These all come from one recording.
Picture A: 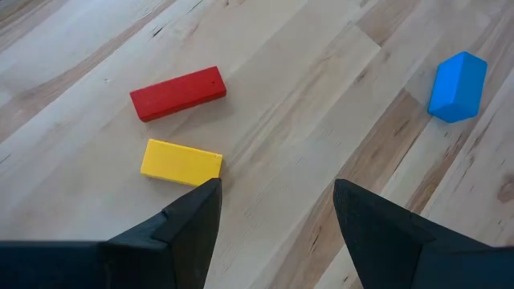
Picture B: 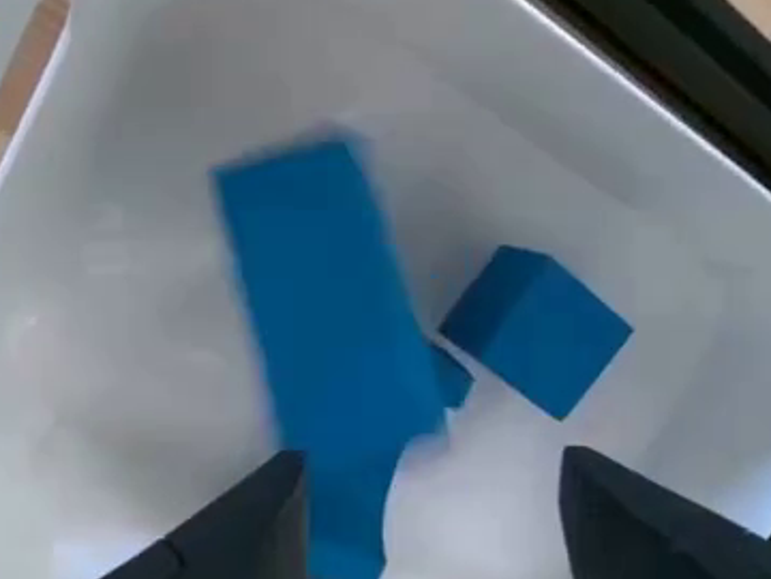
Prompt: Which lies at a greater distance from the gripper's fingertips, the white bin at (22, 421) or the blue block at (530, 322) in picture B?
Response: The white bin

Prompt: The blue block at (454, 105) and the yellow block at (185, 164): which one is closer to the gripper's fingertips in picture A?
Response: The yellow block

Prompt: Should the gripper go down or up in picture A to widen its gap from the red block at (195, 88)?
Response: Down

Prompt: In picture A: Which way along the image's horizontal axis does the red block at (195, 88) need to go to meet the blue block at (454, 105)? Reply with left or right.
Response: Right

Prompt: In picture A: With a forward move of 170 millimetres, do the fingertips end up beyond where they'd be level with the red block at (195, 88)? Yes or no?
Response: Yes

